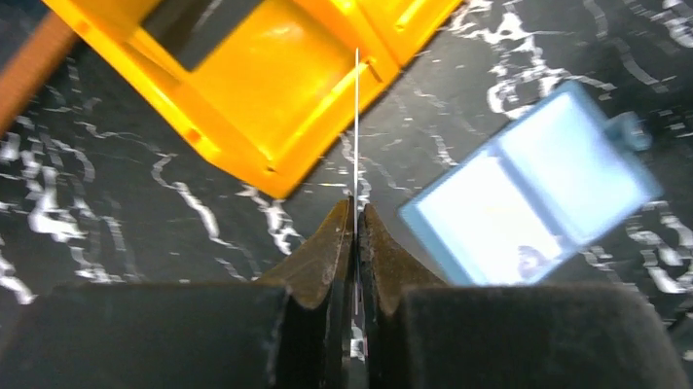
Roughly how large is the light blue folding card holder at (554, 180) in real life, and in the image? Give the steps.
True size ≈ 18.1 cm
Edges: (442, 267), (637, 119)
Size in the image = √((637 − 442)² + (267 − 119)²) = 245 px
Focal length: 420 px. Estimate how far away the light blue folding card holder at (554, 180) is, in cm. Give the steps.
Distance from the camera = focal length × true size ÷ size in the image = 420 × 18.1 ÷ 245 = 31.0 cm
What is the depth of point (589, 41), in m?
0.312
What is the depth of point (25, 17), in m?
0.311
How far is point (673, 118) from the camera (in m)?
0.310
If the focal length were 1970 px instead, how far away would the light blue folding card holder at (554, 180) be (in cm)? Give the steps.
Distance from the camera = focal length × true size ÷ size in the image = 1970 × 18.1 ÷ 245 = 145.5 cm
